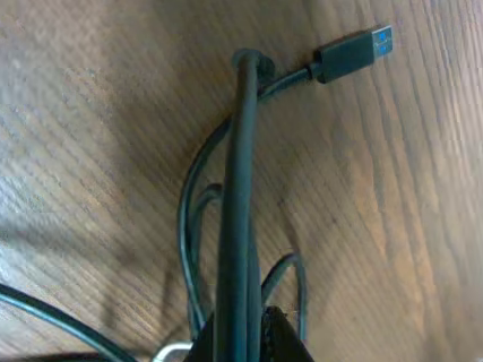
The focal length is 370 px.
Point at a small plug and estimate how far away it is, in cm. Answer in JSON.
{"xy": [352, 52], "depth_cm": 16.6}
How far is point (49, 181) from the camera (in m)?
0.126
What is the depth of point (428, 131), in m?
0.214
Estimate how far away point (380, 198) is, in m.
0.211
